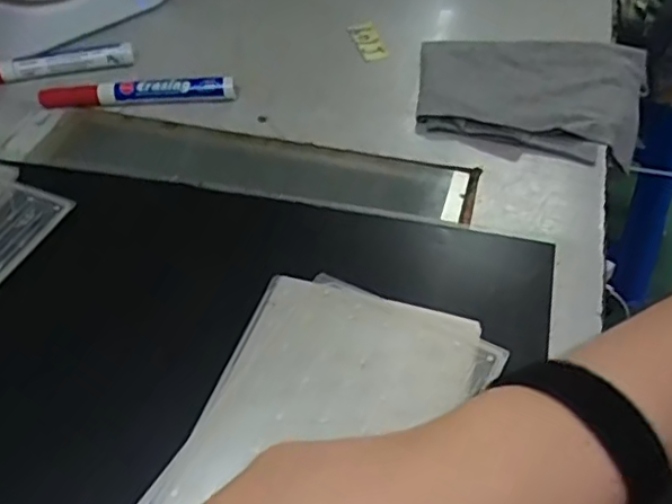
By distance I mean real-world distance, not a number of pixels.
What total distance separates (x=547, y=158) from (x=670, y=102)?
0.970m

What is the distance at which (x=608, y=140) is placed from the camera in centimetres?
47.5

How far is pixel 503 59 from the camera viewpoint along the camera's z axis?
53.7 centimetres

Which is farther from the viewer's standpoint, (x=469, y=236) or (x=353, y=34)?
(x=353, y=34)

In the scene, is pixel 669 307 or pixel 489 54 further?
pixel 489 54

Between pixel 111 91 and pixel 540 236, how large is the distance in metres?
0.327

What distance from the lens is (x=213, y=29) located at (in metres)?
0.590

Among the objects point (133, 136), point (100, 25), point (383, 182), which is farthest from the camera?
point (100, 25)

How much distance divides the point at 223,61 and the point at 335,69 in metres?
0.094

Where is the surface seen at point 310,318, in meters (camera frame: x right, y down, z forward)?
(-0.013, 0.035, 0.360)

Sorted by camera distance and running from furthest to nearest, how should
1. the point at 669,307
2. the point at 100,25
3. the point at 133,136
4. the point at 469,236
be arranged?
the point at 100,25 > the point at 133,136 > the point at 469,236 > the point at 669,307

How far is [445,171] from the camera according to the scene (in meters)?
0.457

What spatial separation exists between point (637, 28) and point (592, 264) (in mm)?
954

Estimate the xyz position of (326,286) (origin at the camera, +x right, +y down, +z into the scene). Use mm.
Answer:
(-5, 19, 373)

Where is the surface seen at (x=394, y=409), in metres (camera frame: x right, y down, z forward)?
(0.028, 0.075, 0.324)

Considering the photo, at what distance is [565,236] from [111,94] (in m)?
0.340

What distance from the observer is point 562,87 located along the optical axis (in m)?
0.515

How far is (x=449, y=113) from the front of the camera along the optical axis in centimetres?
49.1

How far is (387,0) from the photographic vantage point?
0.799 metres

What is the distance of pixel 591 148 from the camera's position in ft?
1.523

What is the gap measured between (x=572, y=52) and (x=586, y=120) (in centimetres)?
9.4

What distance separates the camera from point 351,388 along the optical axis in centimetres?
33.2

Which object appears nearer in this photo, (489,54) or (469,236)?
(469,236)
